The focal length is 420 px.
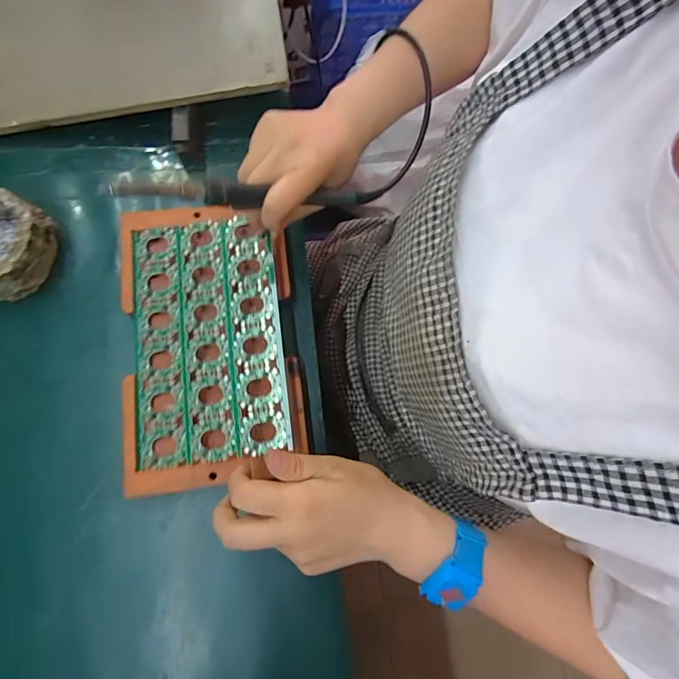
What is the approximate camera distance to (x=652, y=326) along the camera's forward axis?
0.171 m

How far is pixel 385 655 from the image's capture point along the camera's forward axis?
2.941 feet

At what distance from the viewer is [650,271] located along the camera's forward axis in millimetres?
175

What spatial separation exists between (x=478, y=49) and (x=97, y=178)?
0.364 meters

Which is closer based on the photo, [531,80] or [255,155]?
[531,80]

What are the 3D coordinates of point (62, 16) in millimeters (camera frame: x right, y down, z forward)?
(-261, -305, 392)

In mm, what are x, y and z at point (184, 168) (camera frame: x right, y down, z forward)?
(-149, -164, 400)

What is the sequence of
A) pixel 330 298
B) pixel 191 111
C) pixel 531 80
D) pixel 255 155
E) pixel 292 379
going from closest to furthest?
1. pixel 531 80
2. pixel 255 155
3. pixel 292 379
4. pixel 191 111
5. pixel 330 298

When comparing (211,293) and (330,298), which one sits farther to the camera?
(330,298)

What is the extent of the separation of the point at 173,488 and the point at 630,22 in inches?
15.16

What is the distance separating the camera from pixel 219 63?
1.252 ft

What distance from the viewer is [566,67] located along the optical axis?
0.211m

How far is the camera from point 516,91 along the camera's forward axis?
232mm

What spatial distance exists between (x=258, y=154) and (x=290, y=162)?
0.028 meters

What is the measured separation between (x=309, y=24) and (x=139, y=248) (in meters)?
0.799

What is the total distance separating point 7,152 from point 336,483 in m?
0.420

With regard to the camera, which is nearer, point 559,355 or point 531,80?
point 559,355

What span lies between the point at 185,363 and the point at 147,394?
0.039 meters

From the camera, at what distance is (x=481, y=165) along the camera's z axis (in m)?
0.236

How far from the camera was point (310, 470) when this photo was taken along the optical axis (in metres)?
0.274

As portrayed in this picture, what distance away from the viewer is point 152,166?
394mm

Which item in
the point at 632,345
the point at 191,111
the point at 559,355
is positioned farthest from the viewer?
the point at 191,111

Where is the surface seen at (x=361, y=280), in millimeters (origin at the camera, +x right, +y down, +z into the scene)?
(26, -71, 502)
